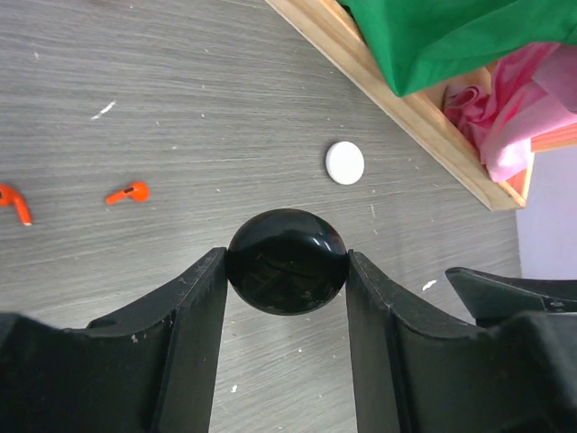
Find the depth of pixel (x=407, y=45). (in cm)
37.5 cm
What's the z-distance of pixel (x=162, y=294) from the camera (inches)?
3.7 in
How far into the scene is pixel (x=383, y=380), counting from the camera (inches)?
3.4 in
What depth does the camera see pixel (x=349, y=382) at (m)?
0.410 m
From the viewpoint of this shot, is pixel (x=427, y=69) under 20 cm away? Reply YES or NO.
NO
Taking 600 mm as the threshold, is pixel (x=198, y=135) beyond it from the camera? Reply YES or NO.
NO
